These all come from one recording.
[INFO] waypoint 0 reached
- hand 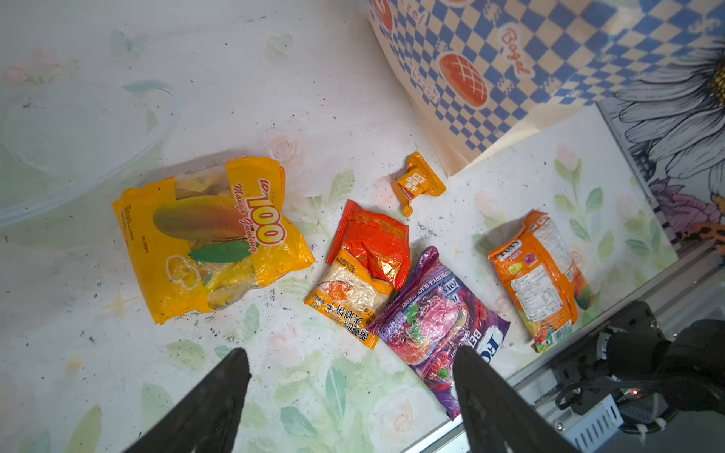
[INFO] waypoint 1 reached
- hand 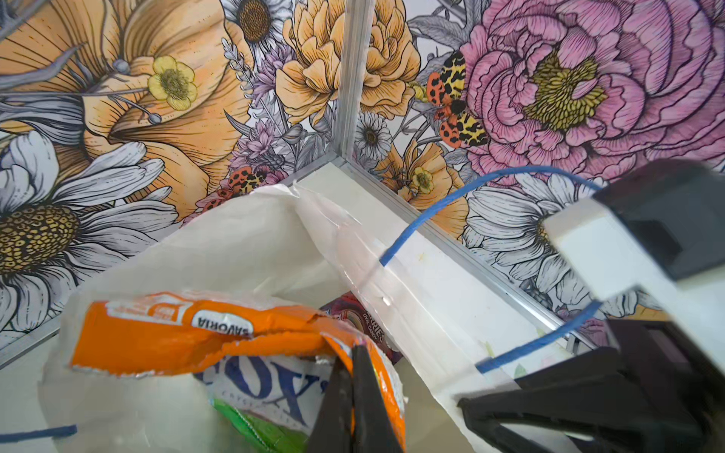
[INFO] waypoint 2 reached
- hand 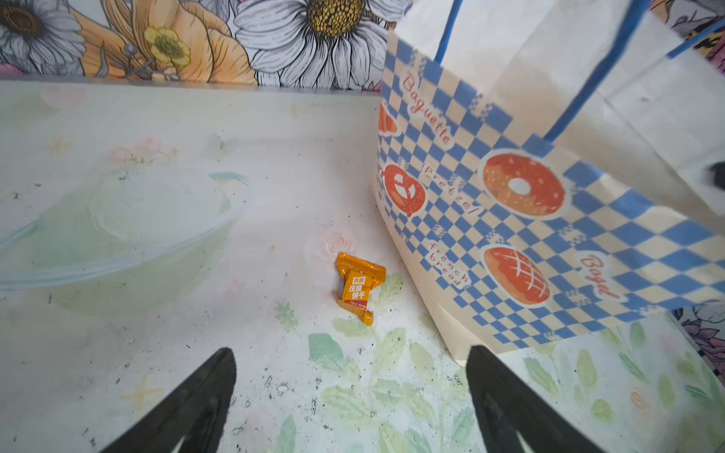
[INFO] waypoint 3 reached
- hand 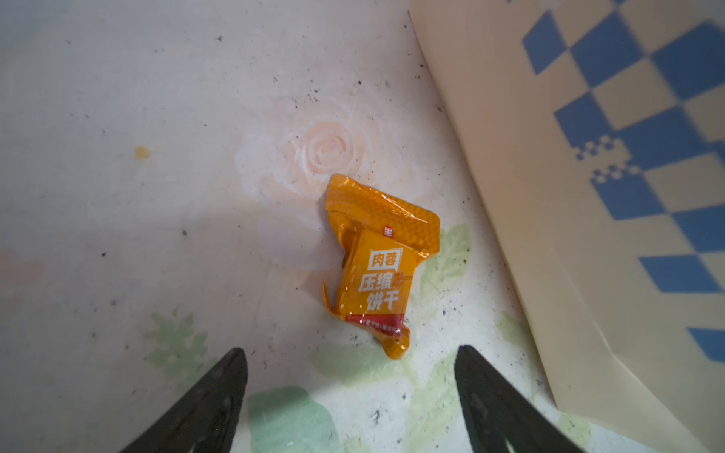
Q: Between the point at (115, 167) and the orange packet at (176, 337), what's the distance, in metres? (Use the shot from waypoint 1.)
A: Somewhere around 0.37 m.
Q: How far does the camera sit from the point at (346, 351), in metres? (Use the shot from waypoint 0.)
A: Somewhere near 0.31 m.
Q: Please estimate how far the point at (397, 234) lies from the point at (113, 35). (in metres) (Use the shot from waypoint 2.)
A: Best guess: 0.51 m.
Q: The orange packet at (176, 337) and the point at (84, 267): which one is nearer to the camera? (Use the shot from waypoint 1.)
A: the orange packet at (176, 337)
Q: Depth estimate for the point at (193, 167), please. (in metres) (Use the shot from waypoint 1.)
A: The depth is 0.43 m.
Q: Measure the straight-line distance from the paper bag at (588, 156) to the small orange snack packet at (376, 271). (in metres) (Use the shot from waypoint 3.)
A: 0.08 m or so.
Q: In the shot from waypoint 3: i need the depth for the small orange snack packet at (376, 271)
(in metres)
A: Estimated at 0.12 m.
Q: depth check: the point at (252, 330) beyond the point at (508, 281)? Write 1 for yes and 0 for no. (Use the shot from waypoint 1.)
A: 0
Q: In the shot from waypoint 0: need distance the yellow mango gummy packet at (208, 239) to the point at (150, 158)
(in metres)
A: Looks like 0.16 m.
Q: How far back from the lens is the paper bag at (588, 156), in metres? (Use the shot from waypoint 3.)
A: Maybe 0.08 m.
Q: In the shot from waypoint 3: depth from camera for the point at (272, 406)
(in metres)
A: That's 0.11 m.
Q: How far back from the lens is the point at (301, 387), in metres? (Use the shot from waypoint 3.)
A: Maybe 0.12 m.
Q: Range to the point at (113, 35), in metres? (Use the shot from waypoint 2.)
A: Looks like 0.39 m.
